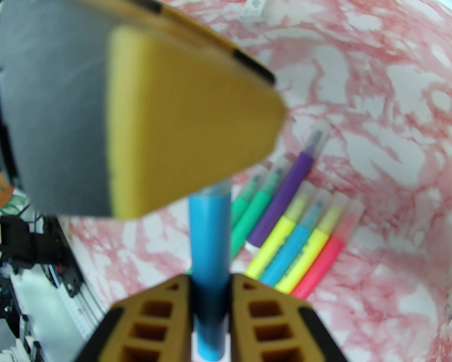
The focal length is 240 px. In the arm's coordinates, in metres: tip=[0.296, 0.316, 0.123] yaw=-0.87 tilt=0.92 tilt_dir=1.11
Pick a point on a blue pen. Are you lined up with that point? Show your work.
Blue pen: at (208, 230)
Going straight down, the gripper lands at: (216, 288)
Error right in the picture: about 0.010 m, after correcting for the viewing angle (in raw pixels, the point is left of the landing spot)
Error up in the picture: about 0.023 m
Picture right, in the arm's axes = (cos(yaw), sin(yaw)) = (cos(-0.87), sin(-0.87)) = (0.645, -0.764)
Picture up, in the arm's axes = (-sin(yaw), cos(yaw)) = (0.764, 0.645)
Move = error right * picture right + error up * picture up = 0.010 * (0.645, -0.764) + 0.023 * (0.764, 0.645) = (0.024, 0.007) m
New position = tip + move = (0.296, 0.316) + (0.024, 0.007) = (0.320, 0.323) m
Distance to move = sqrt(0.024^2 + 0.007^2) = 0.025 m
Lined up (within 0.02 m)? 0.025 >= 0.02, so no
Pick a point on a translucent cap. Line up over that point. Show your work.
Translucent cap: at (319, 136)
Going straight down, the gripper lands at: (216, 288)
Error right in the picture: about 0.051 m
Error up in the picture: about 0.110 m
Picture right, in the arm's axes = (cos(yaw), sin(yaw)) = (cos(-0.87), sin(-0.87)) = (0.645, -0.764)
Picture up, in the arm's axes = (-sin(yaw), cos(yaw)) = (0.764, 0.645)
Move = error right * picture right + error up * picture up = 0.051 * (0.645, -0.764) + 0.110 * (0.764, 0.645) = (0.117, 0.032) m
New position = tip + move = (0.296, 0.316) + (0.117, 0.032) = (0.413, 0.348) m
Distance to move = sqrt(0.117^2 + 0.032^2) = 0.121 m
Lined up before the move (within 0.02 m)? 0.121 >= 0.02, so no
